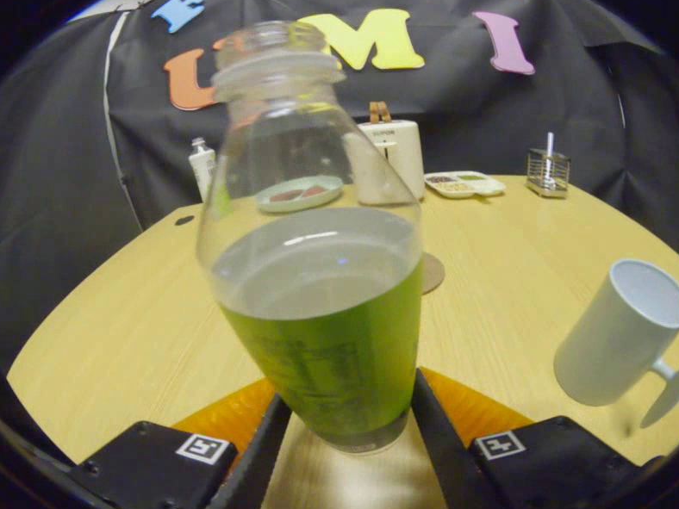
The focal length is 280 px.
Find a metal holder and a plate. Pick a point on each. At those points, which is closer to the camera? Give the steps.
Metal holder: pixel (548, 167), depth ≈ 42.5 cm
Plate: pixel (295, 187), depth ≈ 6.0 cm
Depths: 6.0 < 42.5
Closer: plate
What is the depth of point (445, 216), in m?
0.41
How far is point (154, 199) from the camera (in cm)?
77.5
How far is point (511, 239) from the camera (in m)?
0.32
